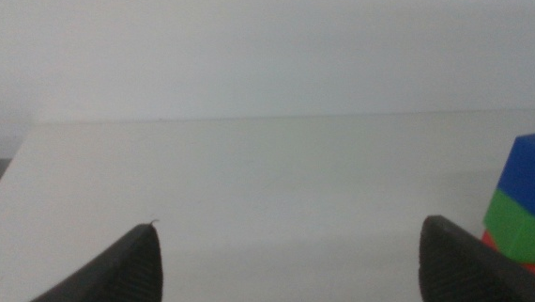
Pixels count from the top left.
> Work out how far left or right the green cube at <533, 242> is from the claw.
0.199 m right.
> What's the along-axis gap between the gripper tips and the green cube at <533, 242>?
0.181 m.
